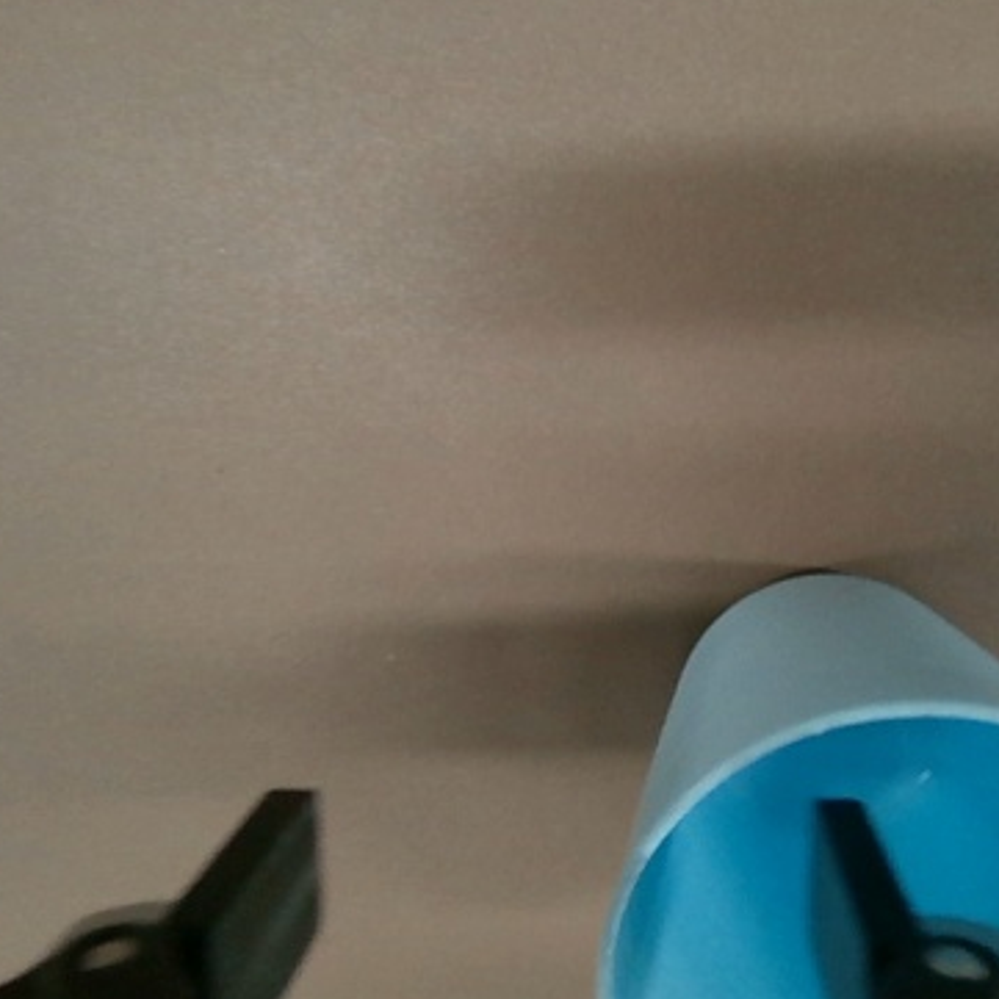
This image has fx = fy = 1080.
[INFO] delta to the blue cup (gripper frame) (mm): right by 35; up by 37; back by 29
